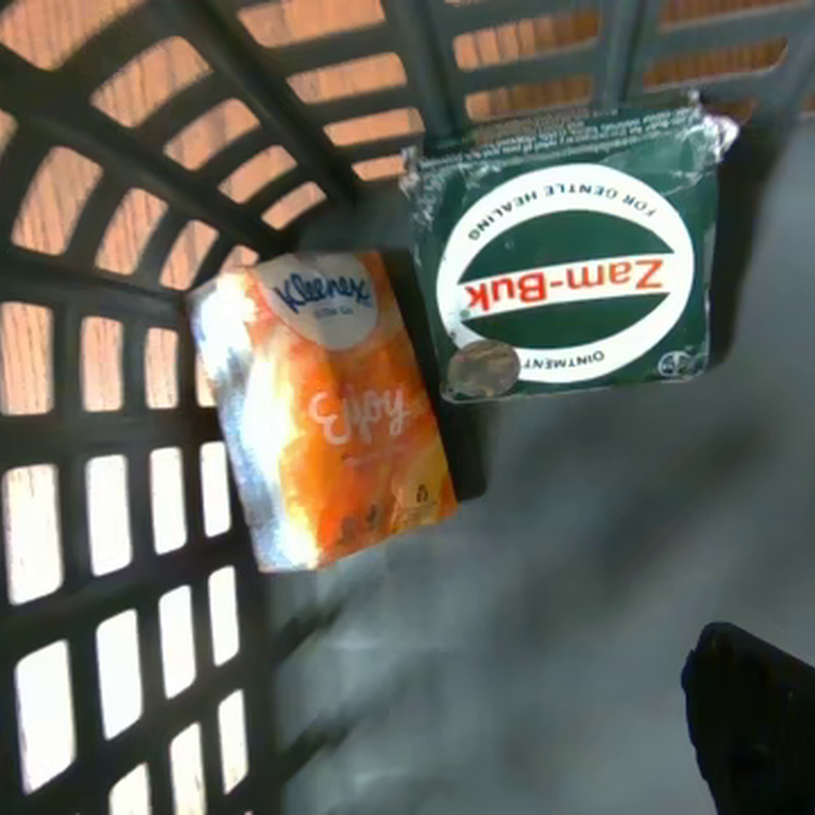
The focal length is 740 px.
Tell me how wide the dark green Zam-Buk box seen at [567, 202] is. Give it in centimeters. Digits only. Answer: 6.2
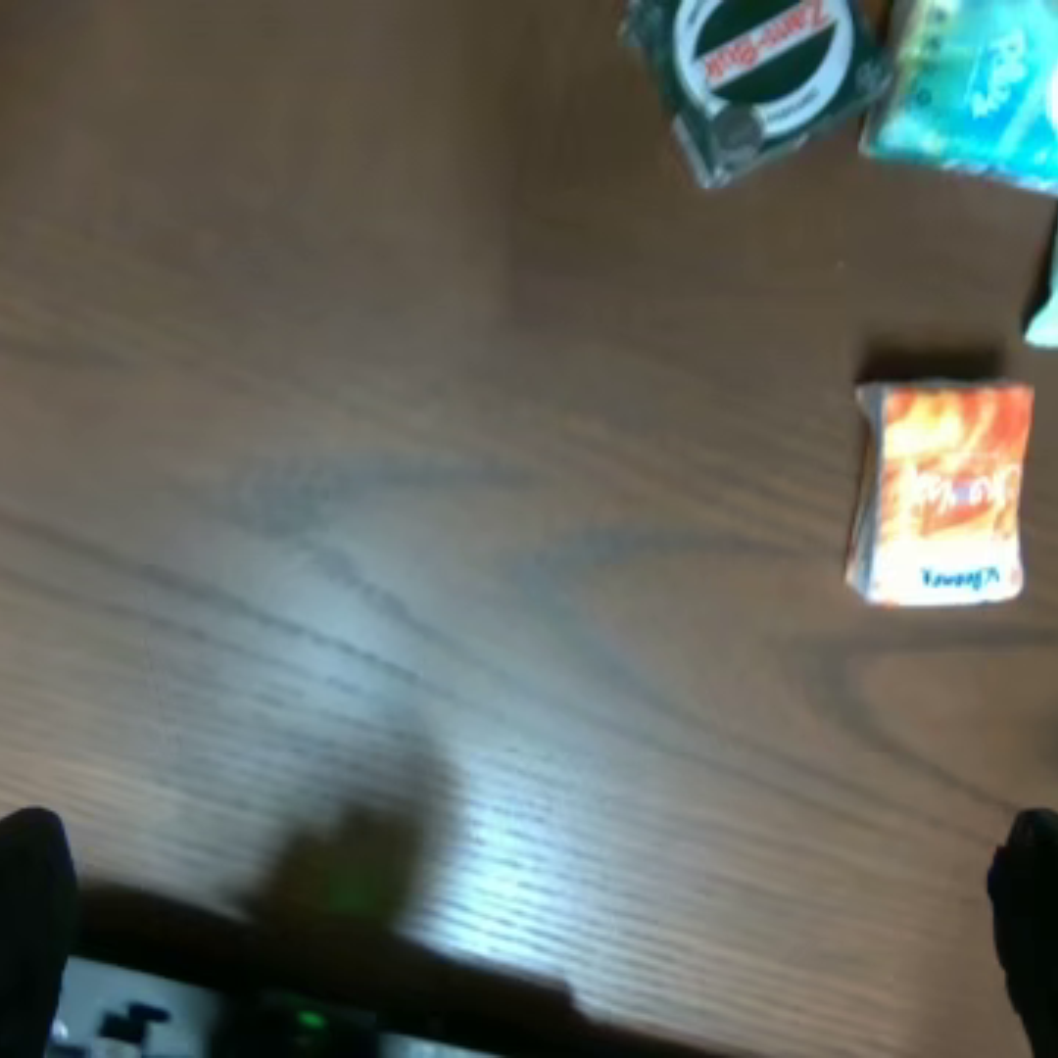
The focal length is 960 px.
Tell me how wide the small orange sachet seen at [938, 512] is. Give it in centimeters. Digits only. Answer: 4.8
